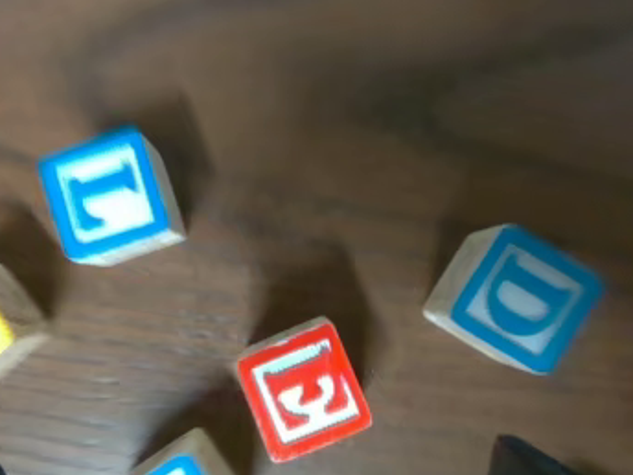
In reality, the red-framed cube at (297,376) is 0.029 m wide.
